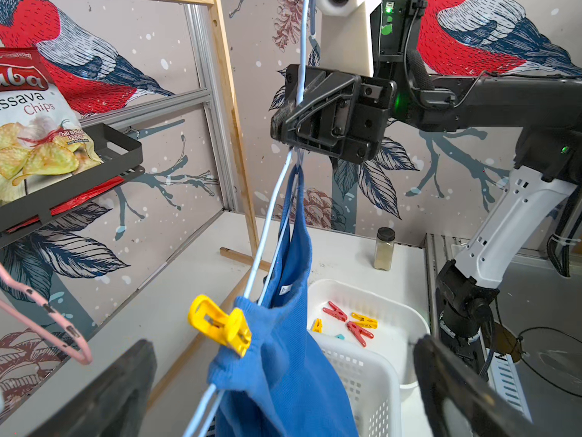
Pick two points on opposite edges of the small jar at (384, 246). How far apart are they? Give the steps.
Actual size ≈ 11.1 cm
Opposite edges: (382, 269), (386, 227)
Size in pixels = √((386 - 382)² + (269 - 227)²) = 42 px
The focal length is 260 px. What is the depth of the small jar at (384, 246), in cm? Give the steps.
Distance = focal length · actual size / size in pixels = 260 · 11.1 / 42 = 68.7 cm
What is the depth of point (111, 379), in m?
0.07
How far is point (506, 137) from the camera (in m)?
0.62
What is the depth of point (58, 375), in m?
0.53
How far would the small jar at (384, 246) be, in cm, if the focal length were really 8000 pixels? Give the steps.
Distance = focal length · actual size / size in pixels = 8000 · 11.1 / 42 = 2114.3 cm
